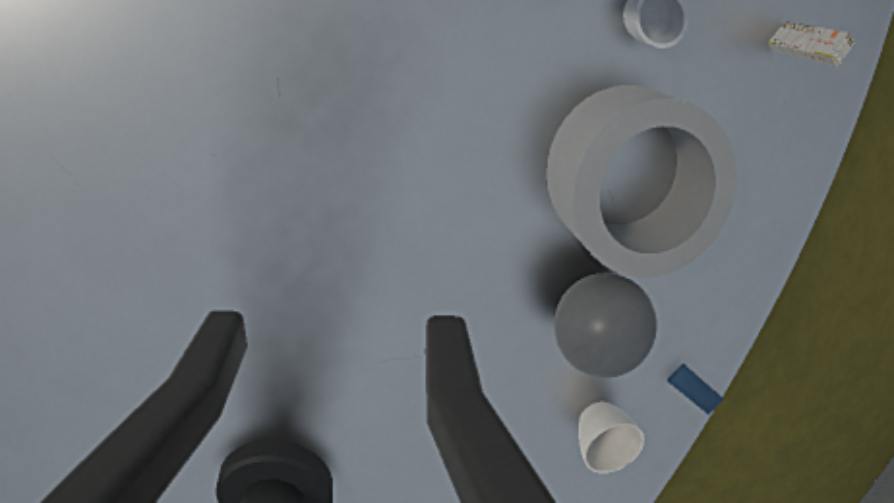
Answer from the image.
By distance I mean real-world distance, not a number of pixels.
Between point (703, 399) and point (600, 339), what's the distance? 17.9 centimeters
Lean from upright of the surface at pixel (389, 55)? 90 deg
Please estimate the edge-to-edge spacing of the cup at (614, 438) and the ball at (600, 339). 4.9 centimeters
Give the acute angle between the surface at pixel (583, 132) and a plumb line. 0 deg
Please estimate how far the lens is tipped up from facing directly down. 25 deg
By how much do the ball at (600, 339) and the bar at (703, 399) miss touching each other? 7.9 centimeters
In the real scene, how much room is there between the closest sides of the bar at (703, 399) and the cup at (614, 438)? 4.3 centimeters
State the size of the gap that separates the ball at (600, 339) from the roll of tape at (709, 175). 0.8 centimeters
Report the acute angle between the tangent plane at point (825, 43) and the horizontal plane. 90 deg
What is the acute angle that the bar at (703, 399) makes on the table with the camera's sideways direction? 40 deg
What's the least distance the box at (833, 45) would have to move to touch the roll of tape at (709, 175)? 8.1 centimeters
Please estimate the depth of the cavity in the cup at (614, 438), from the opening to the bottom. 3.4 centimeters
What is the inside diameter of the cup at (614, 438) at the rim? 4.5 centimeters
